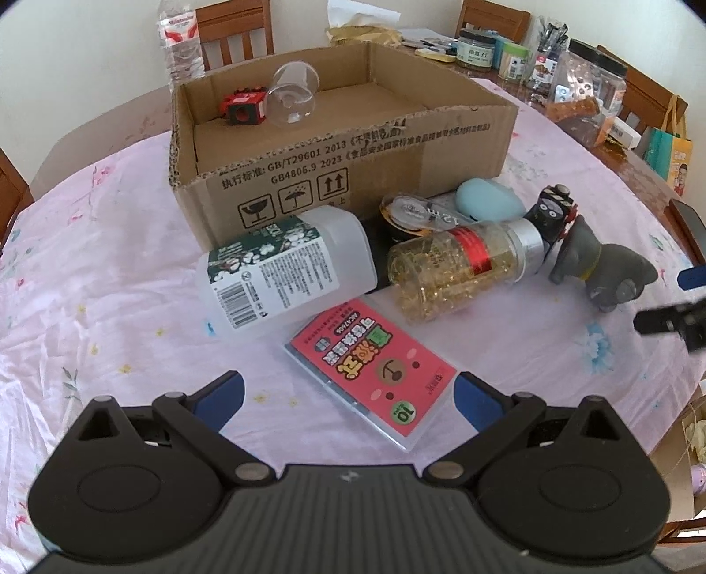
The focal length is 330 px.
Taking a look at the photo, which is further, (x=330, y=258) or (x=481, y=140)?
(x=481, y=140)

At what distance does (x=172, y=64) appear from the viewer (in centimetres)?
34.8

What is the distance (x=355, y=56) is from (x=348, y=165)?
274 millimetres

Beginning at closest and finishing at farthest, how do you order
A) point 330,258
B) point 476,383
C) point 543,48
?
point 476,383
point 330,258
point 543,48

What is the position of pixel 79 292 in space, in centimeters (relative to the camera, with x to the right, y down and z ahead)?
(-21.2, -0.3, 19.4)

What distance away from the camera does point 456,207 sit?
235mm

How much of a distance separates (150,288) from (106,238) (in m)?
0.092

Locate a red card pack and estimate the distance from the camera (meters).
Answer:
(371, 375), 0.159 meters

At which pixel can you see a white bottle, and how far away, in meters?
(287, 265), 0.142 meters

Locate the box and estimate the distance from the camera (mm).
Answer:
(336, 177), 185 mm

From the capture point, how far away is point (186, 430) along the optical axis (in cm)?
7.1

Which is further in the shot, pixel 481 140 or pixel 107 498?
pixel 481 140

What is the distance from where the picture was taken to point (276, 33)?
0.932 metres

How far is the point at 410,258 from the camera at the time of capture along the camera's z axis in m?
0.161

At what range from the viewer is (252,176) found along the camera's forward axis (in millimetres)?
157

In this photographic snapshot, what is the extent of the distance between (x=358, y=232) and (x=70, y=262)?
0.258 m

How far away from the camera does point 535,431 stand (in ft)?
0.263

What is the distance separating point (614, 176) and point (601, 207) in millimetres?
103

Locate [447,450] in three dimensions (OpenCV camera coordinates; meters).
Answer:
(0.048, 0.076, 0.145)

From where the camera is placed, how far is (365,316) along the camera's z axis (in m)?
0.177
